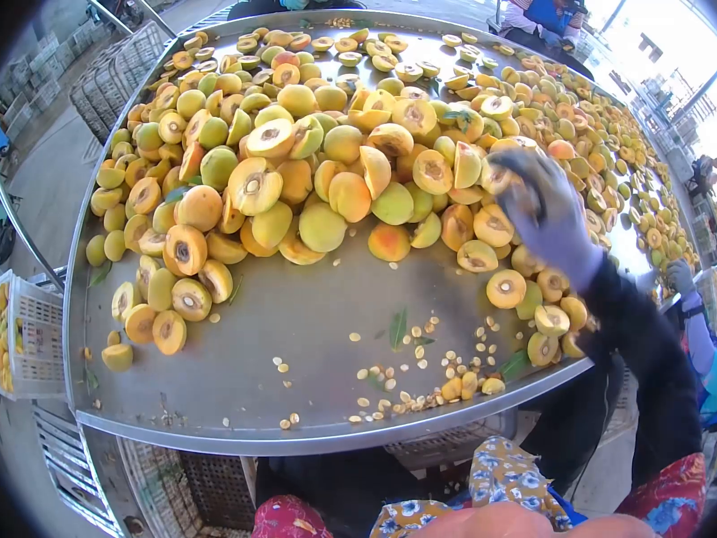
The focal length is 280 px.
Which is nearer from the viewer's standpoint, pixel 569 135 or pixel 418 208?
pixel 418 208

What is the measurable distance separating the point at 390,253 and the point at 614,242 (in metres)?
0.67

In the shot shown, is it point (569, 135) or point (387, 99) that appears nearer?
point (387, 99)

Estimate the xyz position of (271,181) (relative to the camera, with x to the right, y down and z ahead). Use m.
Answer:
(-0.099, -0.098, 0.288)

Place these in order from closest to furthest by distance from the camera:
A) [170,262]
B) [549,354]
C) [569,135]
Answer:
[170,262] < [549,354] < [569,135]

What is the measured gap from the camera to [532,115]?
0.47m

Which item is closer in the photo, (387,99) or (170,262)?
(170,262)

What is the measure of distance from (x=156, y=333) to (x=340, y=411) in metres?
0.28

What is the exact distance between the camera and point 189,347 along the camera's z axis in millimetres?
326

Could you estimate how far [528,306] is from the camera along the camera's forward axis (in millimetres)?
384

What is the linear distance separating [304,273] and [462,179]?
9.99 inches

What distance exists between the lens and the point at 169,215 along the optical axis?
0.34m

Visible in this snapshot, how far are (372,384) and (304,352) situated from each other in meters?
0.10

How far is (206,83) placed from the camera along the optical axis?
389 millimetres

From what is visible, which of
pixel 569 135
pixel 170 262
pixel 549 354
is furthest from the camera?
pixel 569 135

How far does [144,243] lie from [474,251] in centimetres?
49.2

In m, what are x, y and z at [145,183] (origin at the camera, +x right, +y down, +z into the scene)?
(-0.360, -0.142, 0.341)

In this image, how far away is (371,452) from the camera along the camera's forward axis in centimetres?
39.6

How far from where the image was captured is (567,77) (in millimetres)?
723

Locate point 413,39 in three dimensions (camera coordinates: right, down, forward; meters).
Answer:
(0.166, -0.740, 0.641)

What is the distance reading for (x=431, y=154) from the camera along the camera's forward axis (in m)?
0.34

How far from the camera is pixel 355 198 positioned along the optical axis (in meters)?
0.33

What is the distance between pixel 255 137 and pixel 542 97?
74.6 cm
